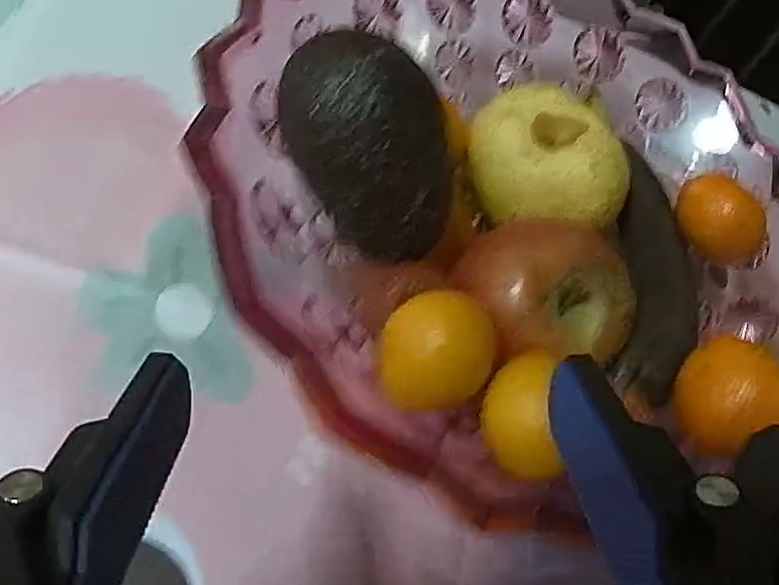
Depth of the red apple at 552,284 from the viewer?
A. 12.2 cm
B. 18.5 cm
B
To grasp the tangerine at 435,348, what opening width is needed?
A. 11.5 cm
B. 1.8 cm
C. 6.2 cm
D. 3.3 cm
D
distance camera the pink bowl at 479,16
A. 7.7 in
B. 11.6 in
B
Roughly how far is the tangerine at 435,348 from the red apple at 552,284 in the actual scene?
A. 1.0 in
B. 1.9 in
B
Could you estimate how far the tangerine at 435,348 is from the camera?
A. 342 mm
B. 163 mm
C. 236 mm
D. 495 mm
B
